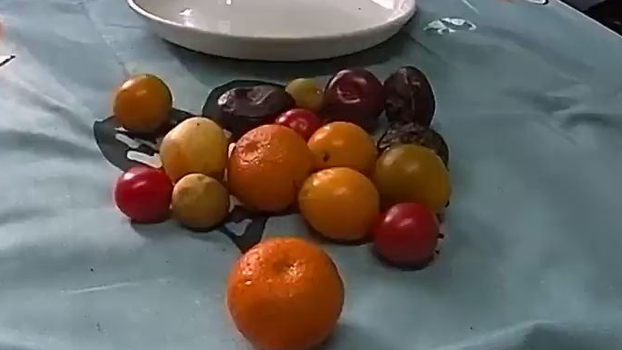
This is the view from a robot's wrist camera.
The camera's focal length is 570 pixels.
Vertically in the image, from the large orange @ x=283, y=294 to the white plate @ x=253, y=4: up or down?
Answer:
up
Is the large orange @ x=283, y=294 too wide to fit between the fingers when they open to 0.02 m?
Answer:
yes
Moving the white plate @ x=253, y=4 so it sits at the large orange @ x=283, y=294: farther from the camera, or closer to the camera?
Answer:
closer
